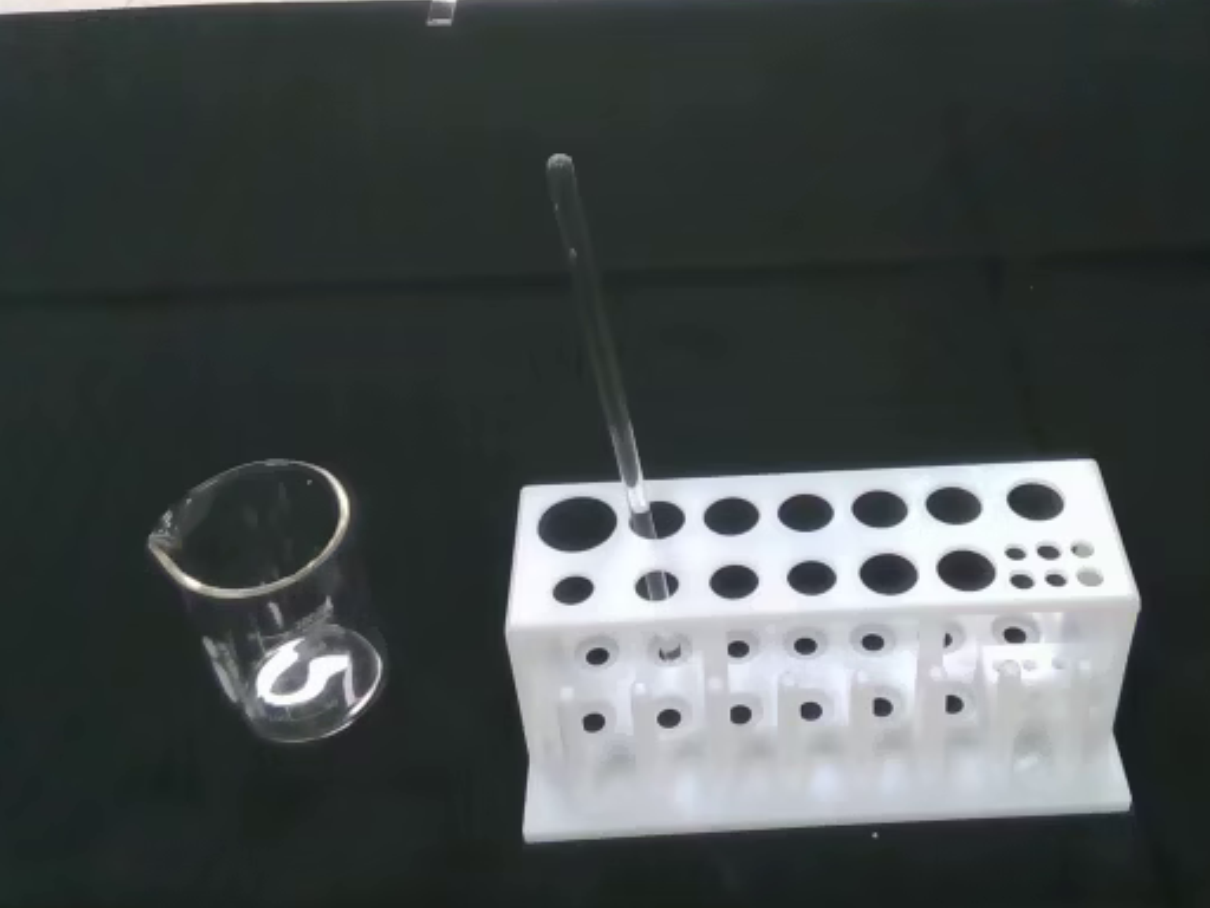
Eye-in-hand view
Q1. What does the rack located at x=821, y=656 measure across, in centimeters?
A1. Around 13.2 cm across.

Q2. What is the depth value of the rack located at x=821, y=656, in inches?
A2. About 21.3 in.

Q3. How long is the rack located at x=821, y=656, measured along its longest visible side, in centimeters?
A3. That's around 22.7 cm.

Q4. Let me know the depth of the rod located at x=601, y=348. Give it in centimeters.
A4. 49.5 cm from the camera.

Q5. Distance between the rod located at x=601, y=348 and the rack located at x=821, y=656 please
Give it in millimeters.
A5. My estimate is 146 mm.

